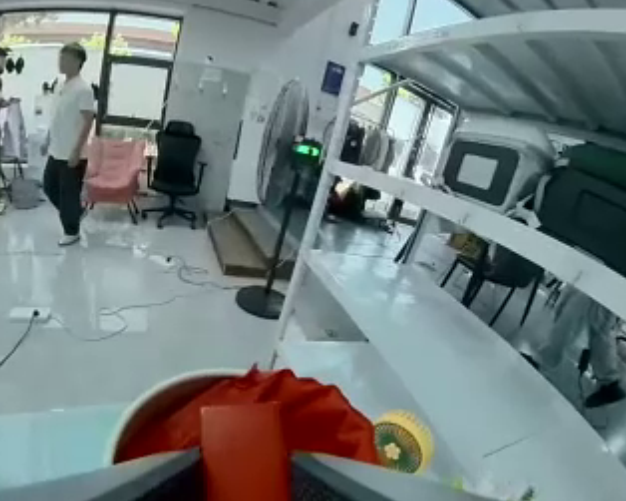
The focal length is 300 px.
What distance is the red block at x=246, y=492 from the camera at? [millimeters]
Its depth is about 87 mm.
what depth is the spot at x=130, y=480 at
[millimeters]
Around 60 mm.
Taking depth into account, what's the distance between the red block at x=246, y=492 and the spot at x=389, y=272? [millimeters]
I'd say 1281 mm.
